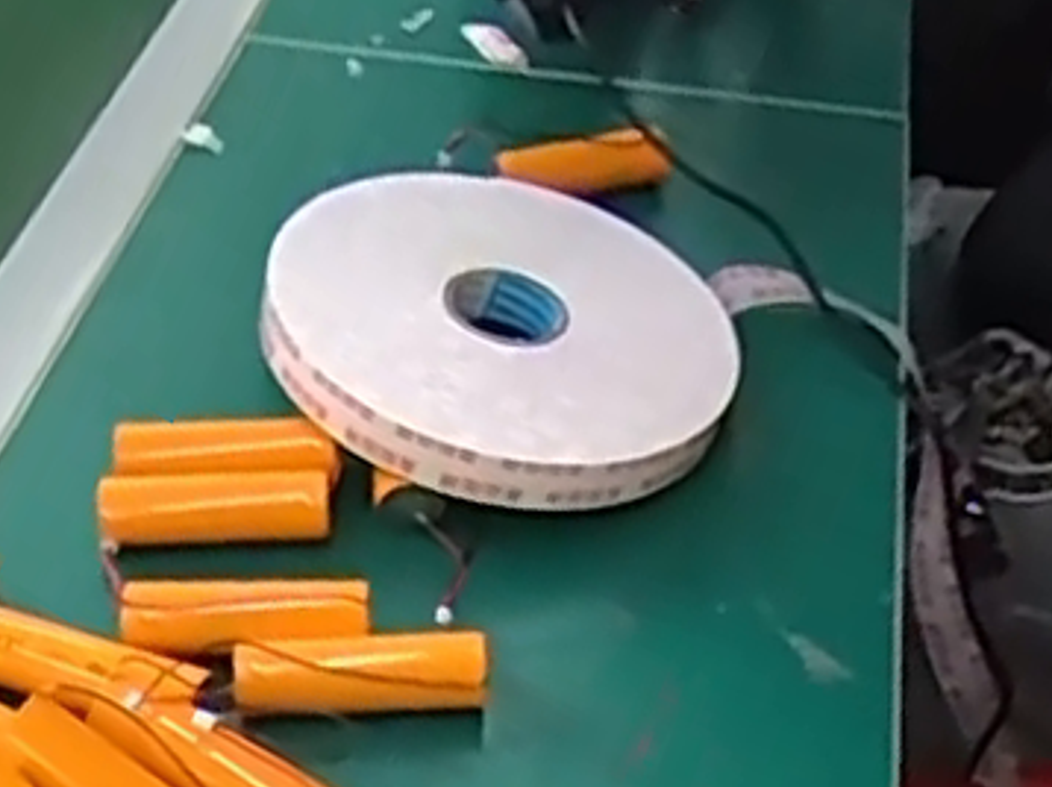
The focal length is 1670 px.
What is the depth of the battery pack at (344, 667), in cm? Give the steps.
Edges: (231, 680), (490, 668)
Actual size ~ 7.4 cm
Size in pixels = sqrt((490 - 231)**2 + (680 - 668)**2) = 259 px
Depth = focal length * actual size / size in pixels = 1670 * 7.4 / 259 = 47.7 cm
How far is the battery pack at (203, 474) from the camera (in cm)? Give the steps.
Edges: (96, 486), (340, 479)
Actual size ~ 7.6 cm
Size in pixels = sqrt((340 - 96)**2 + (486 - 479)**2) = 244 px
Depth = focal length * actual size / size in pixels = 1670 * 7.6 / 244 = 52.0 cm
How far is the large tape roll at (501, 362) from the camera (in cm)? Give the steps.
Edges: (264, 264), (724, 416)
Actual size ~ 16.3 cm
Size in pixels = sqrt((724 - 264)**2 + (416 - 264)**2) = 484 px
Depth = focal length * actual size / size in pixels = 1670 * 16.3 / 484 = 56.2 cm
